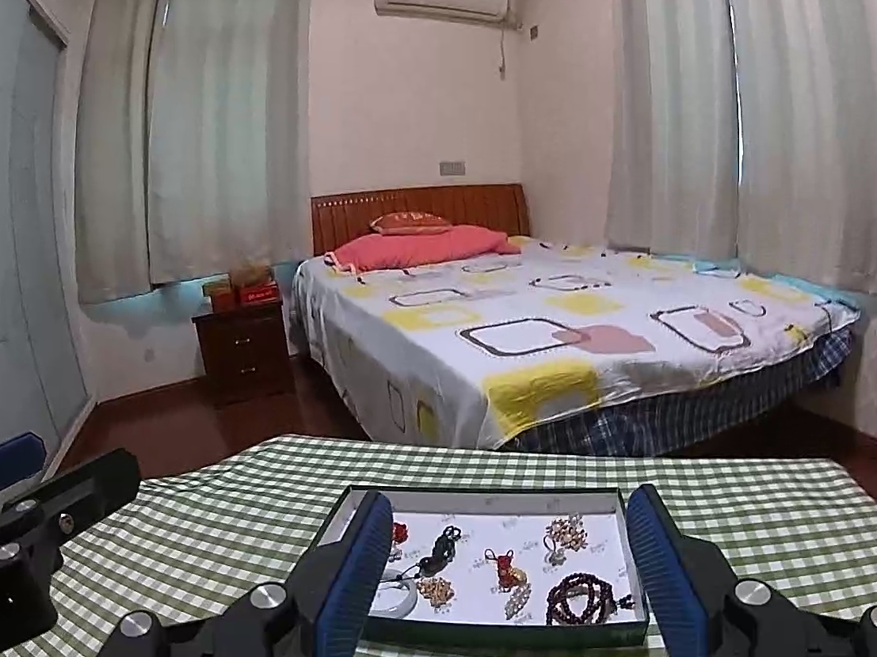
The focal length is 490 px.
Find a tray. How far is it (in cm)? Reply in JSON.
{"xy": [493, 519], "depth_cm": 55.2}
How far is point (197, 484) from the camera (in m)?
0.621
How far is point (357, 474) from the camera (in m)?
0.685
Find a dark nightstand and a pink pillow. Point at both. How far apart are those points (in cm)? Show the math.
Dark nightstand: pixel (242, 341), depth: about 208.3 cm
Pink pillow: pixel (375, 252), depth: about 222.5 cm
Offset in the image plane: about 76.8 cm
Depth offset = 222.5 - 208.3 = 14.2 cm
Distance = sqrt(offset in the image plane^2 + depth offset^2) = sqrt(76.8^2 + 14.2^2) = 78.1 cm
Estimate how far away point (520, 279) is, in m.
1.718
